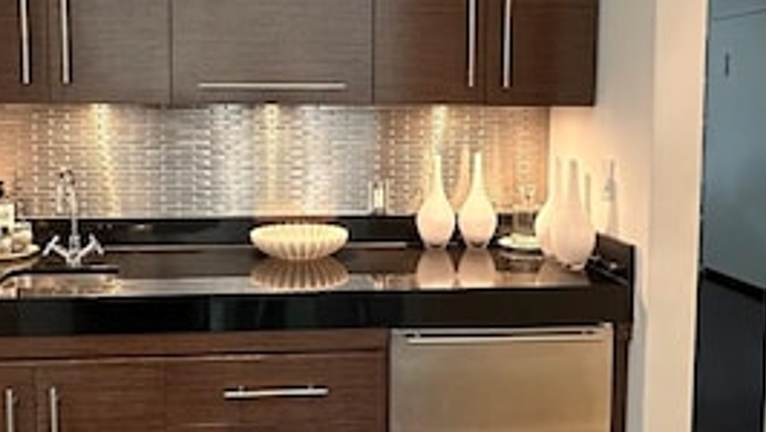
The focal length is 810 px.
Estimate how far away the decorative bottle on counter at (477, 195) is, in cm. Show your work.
Opposite edges: (477, 153), (477, 248)
True span ≈ 30.9 cm
Span in pixels = 248 − 153 = 95 px
Distance = focal length × true span / span in pixels = 810 × 30.9 / 95 = 263.5 cm
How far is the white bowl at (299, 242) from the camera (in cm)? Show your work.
Opposite edges: (249, 241), (348, 241)
True span ≈ 30.5 cm
Span in pixels = 348 − 249 = 99 px
Distance = focal length × true span / span in pixels = 810 × 30.5 / 99 = 249.5 cm
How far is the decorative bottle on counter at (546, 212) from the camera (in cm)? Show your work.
Opposite edges: (555, 156), (539, 251)
True span ≈ 29.5 cm
Span in pixels = √((555 − 539)² + (251 − 156)²) = 96 px
Distance = focal length × true span / span in pixels = 810 × 29.5 / 96 = 248.9 cm
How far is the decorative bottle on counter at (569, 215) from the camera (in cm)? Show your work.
Opposite edges: (579, 163), (569, 269)
True span ≈ 31.5 cm
Span in pixels = √((579 − 569)² + (269 − 163)²) = 106 px
Distance = focal length × true span / span in pixels = 810 × 31.5 / 106 = 240.7 cm
